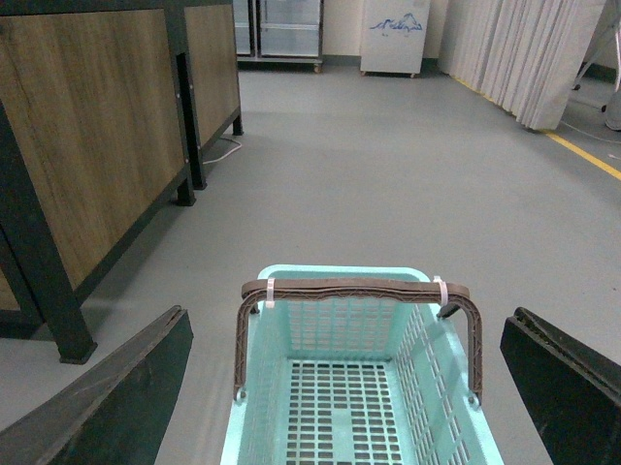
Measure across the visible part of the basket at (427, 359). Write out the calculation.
Physical size ≈ 27.3 cm
Opposite edges: (234, 364), (481, 364)
Apparent size = 481 - 234 = 247 px
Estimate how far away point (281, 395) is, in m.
0.661
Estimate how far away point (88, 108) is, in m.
0.725
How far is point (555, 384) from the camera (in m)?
0.082
